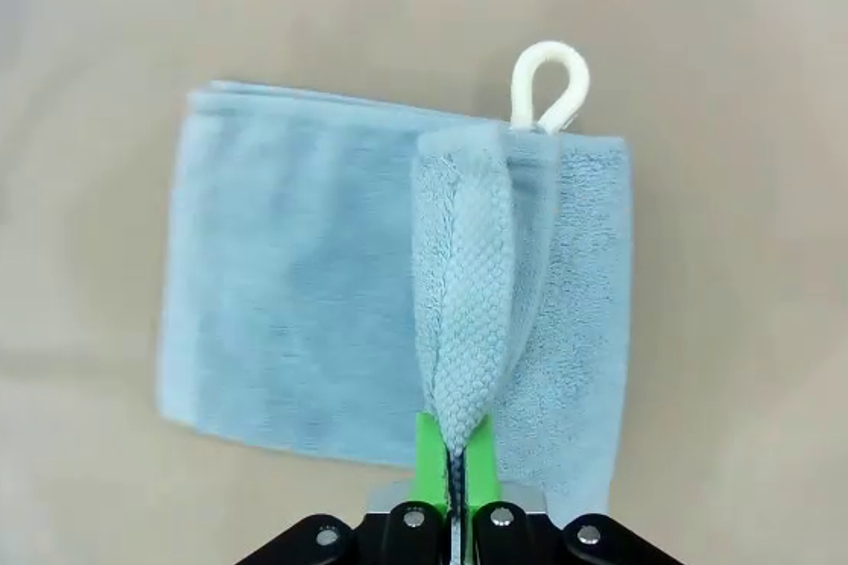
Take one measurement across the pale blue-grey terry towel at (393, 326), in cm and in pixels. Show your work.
Actual size ≈ 17.0 cm
Edges: (373, 460), (427, 112)
Size in pixels = √((427 - 373)² + (460 - 112)²) = 352 px
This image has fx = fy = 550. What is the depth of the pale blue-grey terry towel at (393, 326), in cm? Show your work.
Distance = focal length × actual size / size in pixels = 550 × 17.0 / 352 = 26.6 cm
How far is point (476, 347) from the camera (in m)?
0.129
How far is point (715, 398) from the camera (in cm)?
25.8
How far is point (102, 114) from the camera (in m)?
0.242
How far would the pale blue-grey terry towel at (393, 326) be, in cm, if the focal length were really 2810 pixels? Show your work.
Distance = focal length × actual size / size in pixels = 2810 × 17.0 / 352 = 135.7 cm
